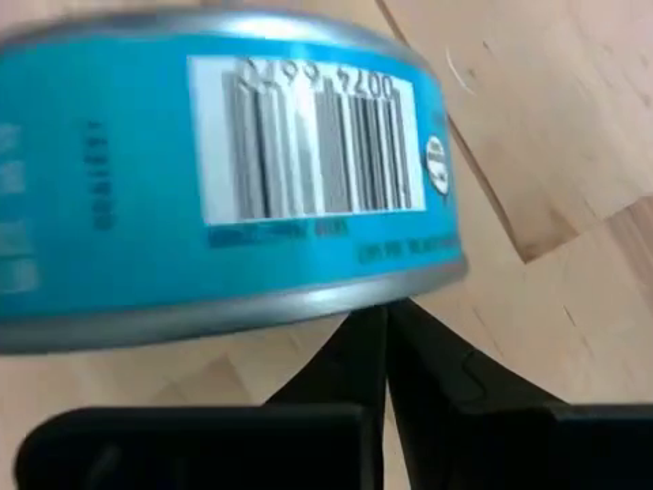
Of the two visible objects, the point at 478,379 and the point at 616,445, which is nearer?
the point at 616,445

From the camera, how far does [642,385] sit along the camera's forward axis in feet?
0.40

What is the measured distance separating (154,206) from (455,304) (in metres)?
0.10

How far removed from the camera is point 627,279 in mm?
120

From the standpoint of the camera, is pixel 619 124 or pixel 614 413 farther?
pixel 619 124

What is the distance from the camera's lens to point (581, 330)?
4.82 inches

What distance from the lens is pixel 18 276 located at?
0.05 meters

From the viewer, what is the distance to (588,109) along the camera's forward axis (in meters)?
0.12

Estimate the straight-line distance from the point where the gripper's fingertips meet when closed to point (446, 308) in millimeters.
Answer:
25

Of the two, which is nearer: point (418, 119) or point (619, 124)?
point (418, 119)

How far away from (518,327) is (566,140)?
2.13 inches

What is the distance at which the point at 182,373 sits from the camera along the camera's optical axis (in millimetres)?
134

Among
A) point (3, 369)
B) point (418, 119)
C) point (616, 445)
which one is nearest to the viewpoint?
point (616, 445)

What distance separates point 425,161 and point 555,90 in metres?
0.09

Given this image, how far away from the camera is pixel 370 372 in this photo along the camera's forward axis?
0.07m

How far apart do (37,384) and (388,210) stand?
13.5cm

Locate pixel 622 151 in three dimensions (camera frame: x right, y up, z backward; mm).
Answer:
(83, 26, -119)

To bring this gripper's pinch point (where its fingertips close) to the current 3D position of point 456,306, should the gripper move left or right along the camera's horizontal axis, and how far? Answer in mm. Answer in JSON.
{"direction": "right", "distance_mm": 21}

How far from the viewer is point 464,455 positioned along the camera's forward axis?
0.178ft

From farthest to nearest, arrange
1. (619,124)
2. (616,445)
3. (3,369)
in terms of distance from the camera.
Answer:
1. (3,369)
2. (619,124)
3. (616,445)

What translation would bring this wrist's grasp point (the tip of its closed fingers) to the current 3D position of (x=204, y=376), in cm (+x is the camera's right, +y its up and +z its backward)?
(-5.2, -2.1, -2.5)

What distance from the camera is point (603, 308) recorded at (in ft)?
0.40

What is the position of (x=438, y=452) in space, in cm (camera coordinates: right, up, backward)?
(1.7, -3.0, -6.4)

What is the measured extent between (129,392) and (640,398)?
15.0 centimetres

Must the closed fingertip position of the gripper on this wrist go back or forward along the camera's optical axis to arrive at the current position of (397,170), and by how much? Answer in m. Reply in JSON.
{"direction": "back", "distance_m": 0.054}

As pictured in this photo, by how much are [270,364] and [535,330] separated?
0.254 feet

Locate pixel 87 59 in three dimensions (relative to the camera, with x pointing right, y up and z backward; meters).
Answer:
(-0.023, 0.018, -0.044)
